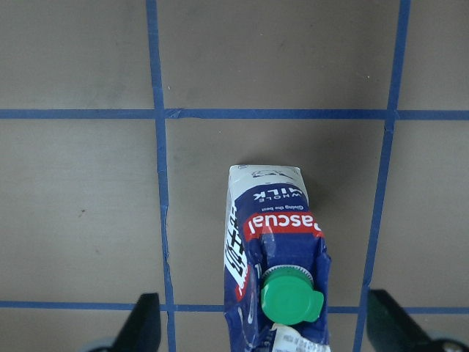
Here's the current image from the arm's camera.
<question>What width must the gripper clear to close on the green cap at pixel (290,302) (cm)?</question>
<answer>The green cap at pixel (290,302) has a width of 3.5 cm.</answer>
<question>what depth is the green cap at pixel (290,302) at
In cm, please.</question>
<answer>Measured from the camera, the green cap at pixel (290,302) is 19.1 cm away.</answer>
